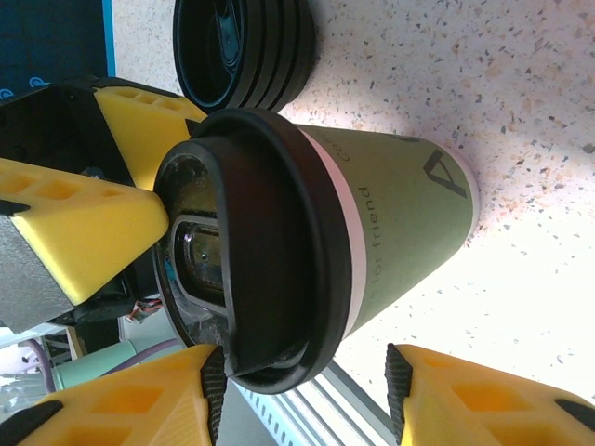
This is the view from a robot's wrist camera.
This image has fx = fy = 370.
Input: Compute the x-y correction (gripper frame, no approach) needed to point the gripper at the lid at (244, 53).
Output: left by 1.2 inches, up by 2.7 inches
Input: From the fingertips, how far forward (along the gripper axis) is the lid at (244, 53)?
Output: 5.3 inches
